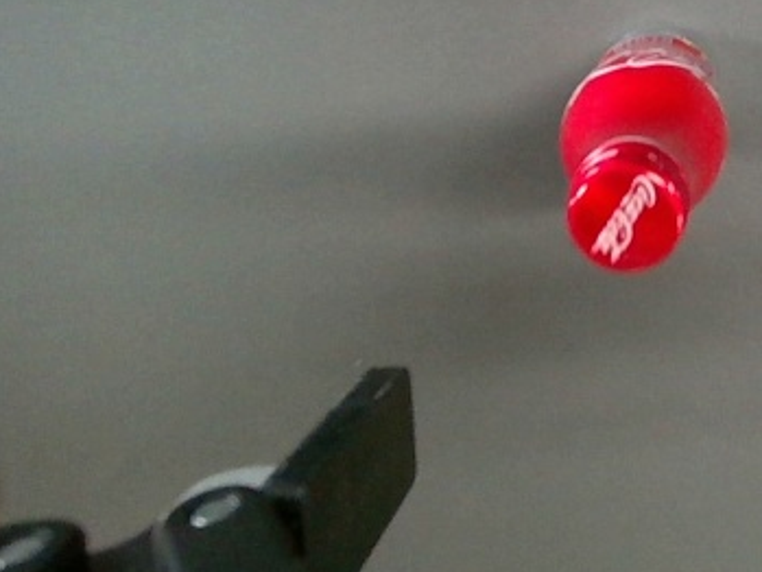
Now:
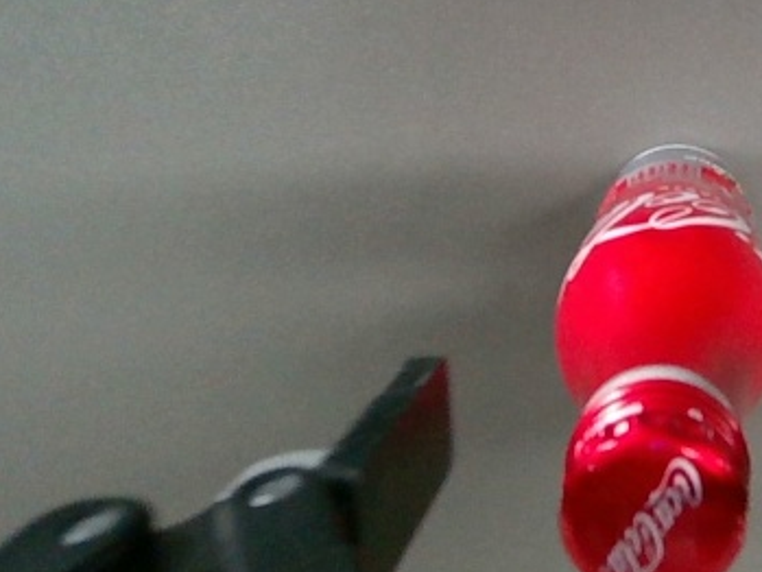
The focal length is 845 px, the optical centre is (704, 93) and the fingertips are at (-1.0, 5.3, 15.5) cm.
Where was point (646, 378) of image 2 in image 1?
[620, 141]
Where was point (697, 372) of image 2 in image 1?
[656, 139]
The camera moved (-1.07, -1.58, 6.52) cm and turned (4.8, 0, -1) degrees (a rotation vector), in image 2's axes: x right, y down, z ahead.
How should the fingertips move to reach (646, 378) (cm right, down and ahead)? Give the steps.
Match in image 1: (620, 141)
Lens distortion: small
With the camera's turn undone = (620, 141) rotated by (-4.8, 0, 1) degrees = (618, 211)
Disparity in y = 211 − 378 = -167 px
Pixels from centre = 211 − 93 = 118 px
Depth = (focal length × move down − pixels from centre × move ahead) ÷ disparity = (845 × (-1.58) − 118 × 6.52) ÷ (-167) = (-1335.1 − 769.36) ÷ (-167) = -2104.46 ÷ (-167) = 12.6 cm
Right of the camera = (x − centre x) × depth ÷ focal length = (646 − 704) × 12.6 ÷ 845 = -0.9 cm
Down from the camera = (y − centre y) × depth ÷ focal length = (378 − 93) × 12.6 ÷ 845 = 4.2 cm
Offset = (right, down, depth) − fingertips = (-0.9, 4.2, 12.6) − (-1.0, 5.3, 15.5) = (0.1, -1.1, -2.9) cm
Between the fingers? maybe
